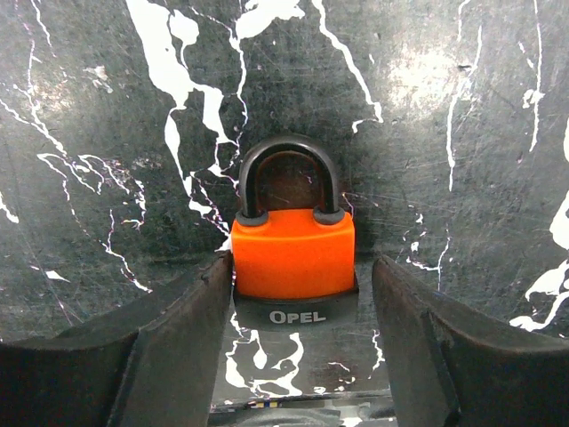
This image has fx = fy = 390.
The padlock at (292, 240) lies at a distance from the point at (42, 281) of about 10.8 cm.
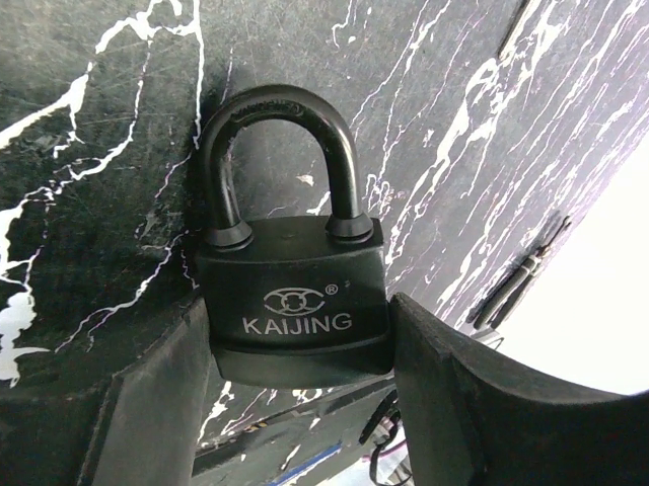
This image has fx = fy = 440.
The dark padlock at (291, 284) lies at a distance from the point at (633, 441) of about 8.2 cm.
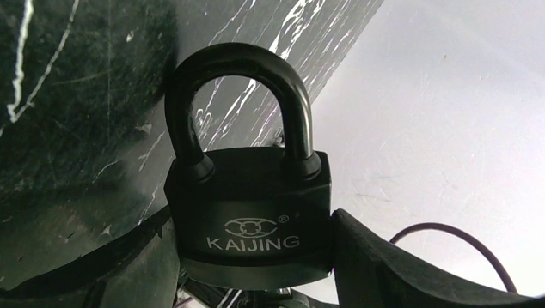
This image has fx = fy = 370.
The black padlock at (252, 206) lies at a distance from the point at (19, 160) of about 6.3 cm.
